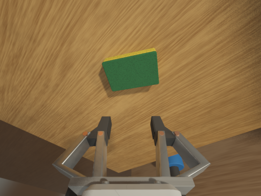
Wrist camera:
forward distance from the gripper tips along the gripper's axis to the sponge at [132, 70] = 114 millimetres
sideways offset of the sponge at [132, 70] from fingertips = Right: 3 millimetres
